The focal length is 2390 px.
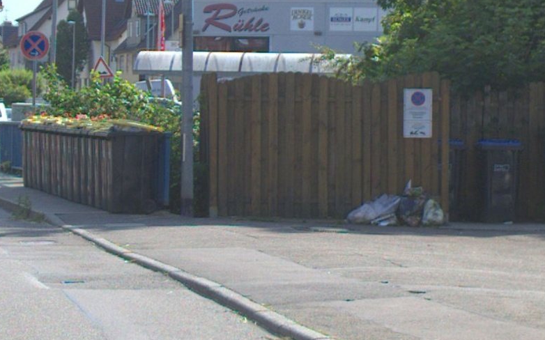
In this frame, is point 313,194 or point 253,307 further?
point 313,194

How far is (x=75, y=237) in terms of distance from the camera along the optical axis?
26223mm

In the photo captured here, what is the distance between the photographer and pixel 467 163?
29.8 metres

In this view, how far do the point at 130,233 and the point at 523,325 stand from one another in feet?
35.7

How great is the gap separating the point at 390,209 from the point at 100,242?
17.3 ft

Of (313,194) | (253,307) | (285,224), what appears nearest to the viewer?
(253,307)

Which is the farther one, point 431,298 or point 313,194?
point 313,194

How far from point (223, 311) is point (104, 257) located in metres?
5.61

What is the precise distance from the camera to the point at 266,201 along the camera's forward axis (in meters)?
29.7

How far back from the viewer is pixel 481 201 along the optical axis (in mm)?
31362

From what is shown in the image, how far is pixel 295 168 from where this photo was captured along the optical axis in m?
29.7

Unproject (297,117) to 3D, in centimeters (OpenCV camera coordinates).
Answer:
(31, -65, 2967)

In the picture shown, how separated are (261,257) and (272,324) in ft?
19.0

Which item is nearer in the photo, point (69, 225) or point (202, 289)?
point (202, 289)

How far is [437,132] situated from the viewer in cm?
2977

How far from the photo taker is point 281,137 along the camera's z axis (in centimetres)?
2967

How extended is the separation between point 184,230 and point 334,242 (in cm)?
237

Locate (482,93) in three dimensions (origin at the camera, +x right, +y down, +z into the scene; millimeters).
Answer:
(2773, -1014, 31708)

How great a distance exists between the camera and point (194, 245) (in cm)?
2449

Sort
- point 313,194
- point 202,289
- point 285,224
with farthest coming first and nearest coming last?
point 313,194, point 285,224, point 202,289

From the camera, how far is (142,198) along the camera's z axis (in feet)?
96.2

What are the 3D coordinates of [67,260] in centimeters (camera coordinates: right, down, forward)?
(-197, 87, 2297)

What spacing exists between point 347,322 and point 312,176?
43.4 feet
